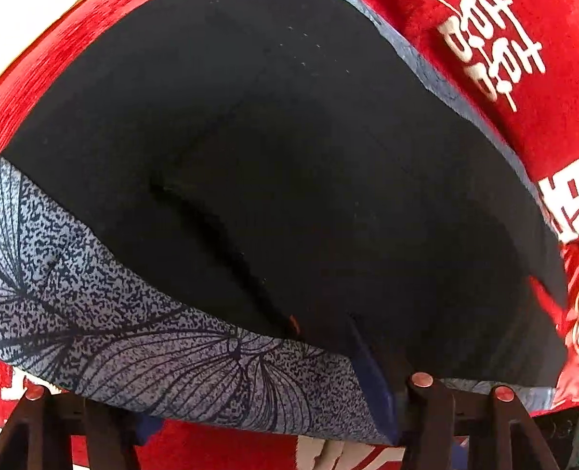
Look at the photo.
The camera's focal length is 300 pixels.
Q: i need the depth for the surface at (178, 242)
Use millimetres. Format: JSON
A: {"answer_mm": 92}
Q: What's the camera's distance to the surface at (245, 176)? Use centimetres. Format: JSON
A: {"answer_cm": 11.1}
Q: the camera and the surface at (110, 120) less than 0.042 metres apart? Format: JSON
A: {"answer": false}
